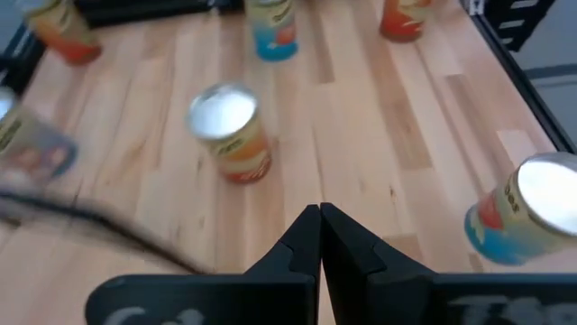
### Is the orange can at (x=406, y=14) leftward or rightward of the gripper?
Right, no doubt.

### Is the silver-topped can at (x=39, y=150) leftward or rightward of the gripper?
Left, no doubt.

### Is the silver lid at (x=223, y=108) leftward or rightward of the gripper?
Left, no doubt.

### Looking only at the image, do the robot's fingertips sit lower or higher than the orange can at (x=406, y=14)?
In the image, the robot's fingertips appear lower than the orange can at (x=406, y=14).

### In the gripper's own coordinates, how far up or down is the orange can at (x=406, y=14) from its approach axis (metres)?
Move the gripper 0.114 metres up.

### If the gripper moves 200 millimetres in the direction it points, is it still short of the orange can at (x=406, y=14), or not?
yes

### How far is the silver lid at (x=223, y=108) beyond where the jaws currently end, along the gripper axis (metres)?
Approx. 0.182 metres.

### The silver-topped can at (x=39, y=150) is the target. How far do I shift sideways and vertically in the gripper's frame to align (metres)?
It's 0.306 metres left and 0.044 metres down.

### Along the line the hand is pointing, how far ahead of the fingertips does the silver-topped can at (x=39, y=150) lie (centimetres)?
Approx. 22.6 centimetres.

